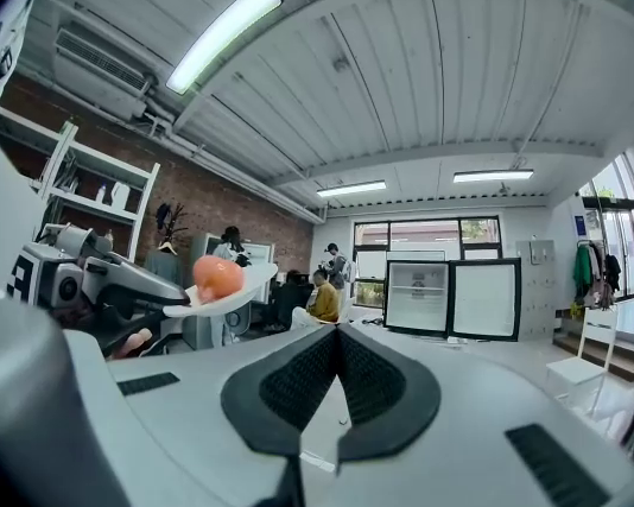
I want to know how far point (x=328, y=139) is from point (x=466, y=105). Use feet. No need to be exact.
around 6 ft
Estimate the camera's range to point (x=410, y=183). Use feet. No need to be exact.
around 10 ft
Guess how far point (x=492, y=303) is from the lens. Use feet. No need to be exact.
around 2 ft
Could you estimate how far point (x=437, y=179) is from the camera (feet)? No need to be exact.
around 9 ft
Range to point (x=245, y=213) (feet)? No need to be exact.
around 10 ft
